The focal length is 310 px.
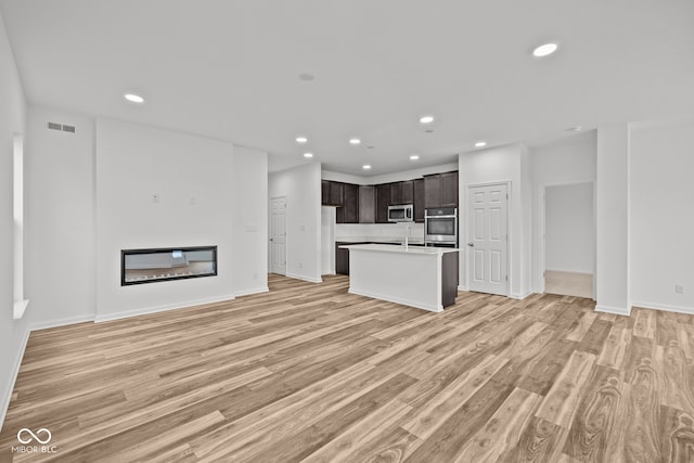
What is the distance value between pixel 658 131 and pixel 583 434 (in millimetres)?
5190

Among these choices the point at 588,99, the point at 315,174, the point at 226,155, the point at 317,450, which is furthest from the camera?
the point at 315,174

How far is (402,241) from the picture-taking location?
8.59 metres

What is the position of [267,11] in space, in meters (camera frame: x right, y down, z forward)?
(-0.55, -1.51, 2.15)

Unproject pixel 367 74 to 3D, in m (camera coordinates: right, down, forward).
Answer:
(0.20, -1.53, 3.05)

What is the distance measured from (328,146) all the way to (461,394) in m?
4.63

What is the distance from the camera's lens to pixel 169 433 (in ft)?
6.38

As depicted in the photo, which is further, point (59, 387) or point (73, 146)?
point (73, 146)

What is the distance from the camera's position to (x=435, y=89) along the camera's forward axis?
11.1ft

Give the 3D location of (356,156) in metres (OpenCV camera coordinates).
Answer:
(0.20, -1.59, 6.65)

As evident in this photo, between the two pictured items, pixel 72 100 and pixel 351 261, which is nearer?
pixel 72 100

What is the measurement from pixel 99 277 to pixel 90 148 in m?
1.77

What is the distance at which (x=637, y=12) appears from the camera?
216cm

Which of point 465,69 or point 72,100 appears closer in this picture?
point 465,69

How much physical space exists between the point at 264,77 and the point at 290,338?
2801 mm

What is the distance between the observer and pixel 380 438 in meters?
1.90

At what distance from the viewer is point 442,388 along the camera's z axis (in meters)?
2.48

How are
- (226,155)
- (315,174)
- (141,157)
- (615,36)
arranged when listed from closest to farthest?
(615,36) → (141,157) → (226,155) → (315,174)

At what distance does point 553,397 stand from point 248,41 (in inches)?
143

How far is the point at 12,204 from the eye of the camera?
8.55 ft

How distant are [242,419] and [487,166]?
5698 mm

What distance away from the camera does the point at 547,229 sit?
29.5 ft

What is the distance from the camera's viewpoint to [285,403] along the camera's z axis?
2273 mm
